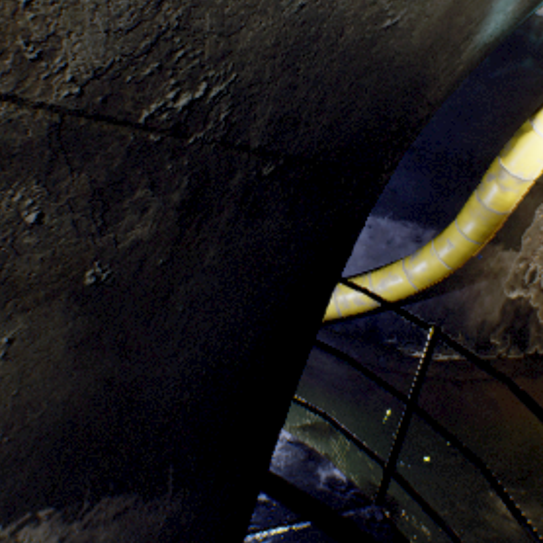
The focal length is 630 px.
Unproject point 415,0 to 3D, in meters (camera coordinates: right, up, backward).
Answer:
(0.31, 0.59, -1.27)

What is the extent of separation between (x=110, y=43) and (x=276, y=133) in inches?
17.3

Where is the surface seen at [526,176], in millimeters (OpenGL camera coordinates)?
(2450, 919, -5705)

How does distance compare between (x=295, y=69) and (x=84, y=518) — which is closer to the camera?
(x=295, y=69)

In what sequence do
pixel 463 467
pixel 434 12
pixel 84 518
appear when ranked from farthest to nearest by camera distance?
pixel 463 467
pixel 84 518
pixel 434 12

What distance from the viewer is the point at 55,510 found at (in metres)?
1.55

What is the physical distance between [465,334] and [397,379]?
3.87ft

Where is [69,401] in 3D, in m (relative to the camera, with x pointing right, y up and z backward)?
(-0.42, -0.26, -1.43)

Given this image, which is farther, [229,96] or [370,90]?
[370,90]

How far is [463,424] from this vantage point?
25.5 ft

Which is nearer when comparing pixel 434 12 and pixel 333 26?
pixel 333 26

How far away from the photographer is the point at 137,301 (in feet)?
4.60

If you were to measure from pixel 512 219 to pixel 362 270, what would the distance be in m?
2.08

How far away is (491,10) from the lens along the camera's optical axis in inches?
59.2

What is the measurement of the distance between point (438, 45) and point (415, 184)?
20.1 ft

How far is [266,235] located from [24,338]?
0.57 metres

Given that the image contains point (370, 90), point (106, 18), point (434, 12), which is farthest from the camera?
point (370, 90)

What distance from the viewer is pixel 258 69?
1.20 metres

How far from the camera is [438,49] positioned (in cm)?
149

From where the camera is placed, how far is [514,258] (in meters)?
8.23

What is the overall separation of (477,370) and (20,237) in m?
8.17

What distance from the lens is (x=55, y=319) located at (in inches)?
51.5

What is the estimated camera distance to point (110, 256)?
1.30m
